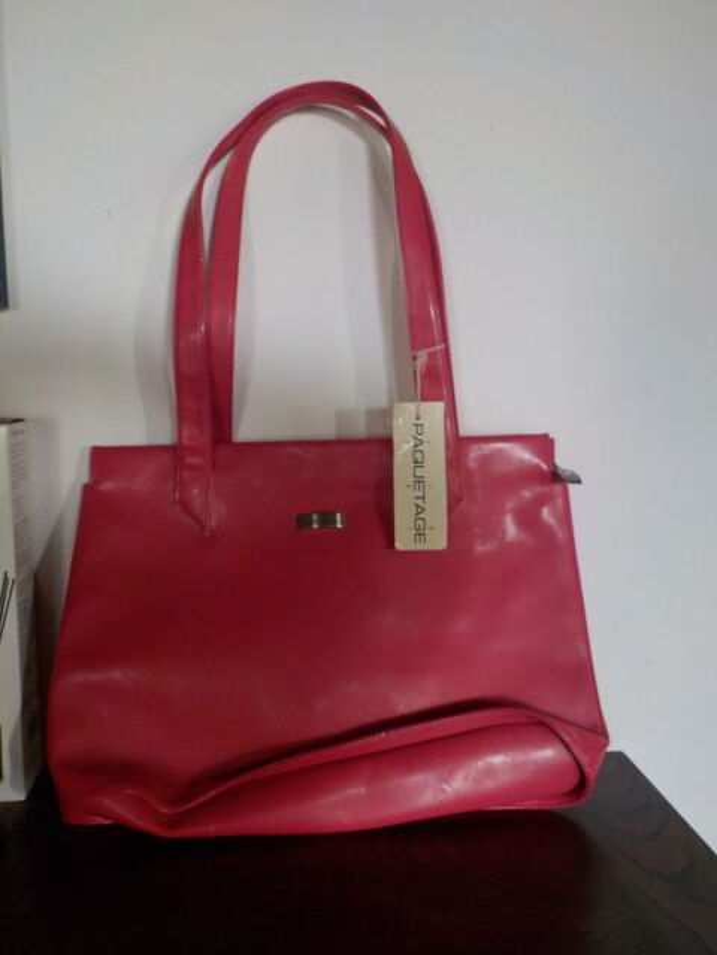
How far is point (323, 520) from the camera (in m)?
0.60
